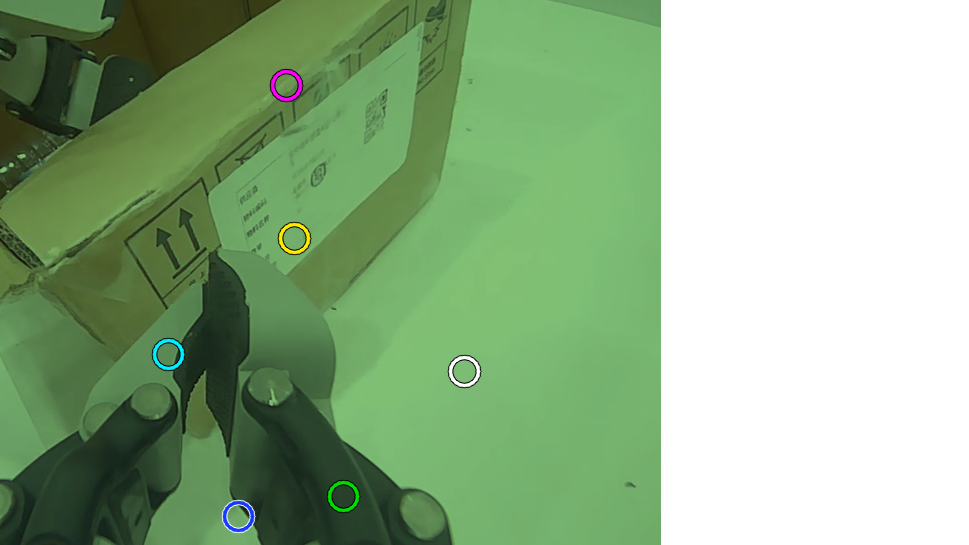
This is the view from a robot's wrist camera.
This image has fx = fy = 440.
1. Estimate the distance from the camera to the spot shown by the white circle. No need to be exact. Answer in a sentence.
Along the camera's viewing axis, the spot shown by the white circle is 26 cm out.
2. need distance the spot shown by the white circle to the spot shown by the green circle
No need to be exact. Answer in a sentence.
The spot shown by the white circle and the spot shown by the green circle sit about 20 cm from each other.
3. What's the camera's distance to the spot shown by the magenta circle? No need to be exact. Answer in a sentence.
Relative to the camera, the spot shown by the magenta circle sits at a depth of 15 cm.
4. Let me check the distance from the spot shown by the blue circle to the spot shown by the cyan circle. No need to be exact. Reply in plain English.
Straight-line distance, the spot shown by the blue circle to the spot shown by the cyan circle: 16 cm.
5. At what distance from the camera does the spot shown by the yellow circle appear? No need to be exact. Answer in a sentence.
From where the picture was taken, the spot shown by the yellow circle is about 20 cm away.
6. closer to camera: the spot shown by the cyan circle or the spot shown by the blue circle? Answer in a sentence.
Between the spot shown by the blue circle and the spot shown by the cyan circle, the nearer to the camera turns out to be the spot shown by the cyan circle.
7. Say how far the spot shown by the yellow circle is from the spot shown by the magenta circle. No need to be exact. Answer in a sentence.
The actual distance between the spot shown by the yellow circle and the spot shown by the magenta circle is close to 7 cm.
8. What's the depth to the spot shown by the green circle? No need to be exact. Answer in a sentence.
The spot shown by the green circle sits 7 cm from the camera.
